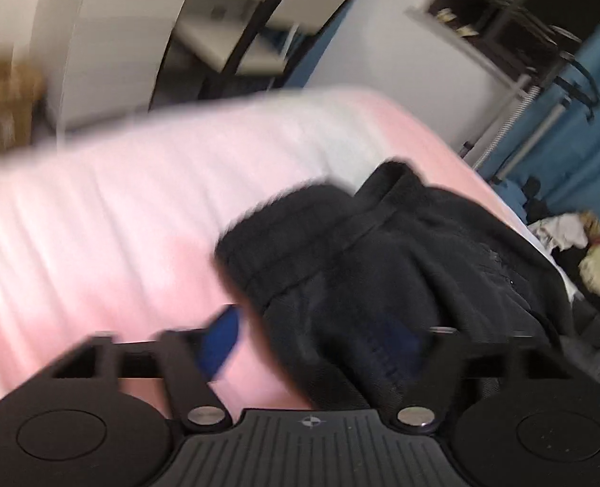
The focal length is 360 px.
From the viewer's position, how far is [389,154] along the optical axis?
1.586 feet

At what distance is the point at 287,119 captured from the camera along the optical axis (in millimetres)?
390

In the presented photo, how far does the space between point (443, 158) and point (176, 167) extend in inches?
17.95

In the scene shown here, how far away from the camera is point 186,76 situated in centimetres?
150.5

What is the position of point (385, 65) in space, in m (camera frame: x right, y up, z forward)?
(0.414, 0.862, 1.560)

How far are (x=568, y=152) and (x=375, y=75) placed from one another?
1004 mm

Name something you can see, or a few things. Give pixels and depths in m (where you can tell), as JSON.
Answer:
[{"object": "bunched black fleece garment", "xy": [378, 252]}, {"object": "pink bed sheet", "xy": [92, 214], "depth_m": 0.217}]

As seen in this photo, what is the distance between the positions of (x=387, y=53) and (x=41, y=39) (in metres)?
1.48

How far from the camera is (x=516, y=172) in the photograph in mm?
1400

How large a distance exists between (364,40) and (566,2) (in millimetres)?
1069

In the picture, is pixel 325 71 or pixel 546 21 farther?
pixel 325 71

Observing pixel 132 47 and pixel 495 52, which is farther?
pixel 495 52

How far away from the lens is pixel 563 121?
117.5cm

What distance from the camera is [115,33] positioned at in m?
0.80

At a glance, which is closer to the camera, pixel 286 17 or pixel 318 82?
pixel 286 17

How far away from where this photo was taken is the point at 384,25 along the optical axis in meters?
1.48

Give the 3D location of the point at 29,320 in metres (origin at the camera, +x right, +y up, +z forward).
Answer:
(-0.153, -0.045, 0.157)

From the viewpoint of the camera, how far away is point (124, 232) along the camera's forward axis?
0.22 meters
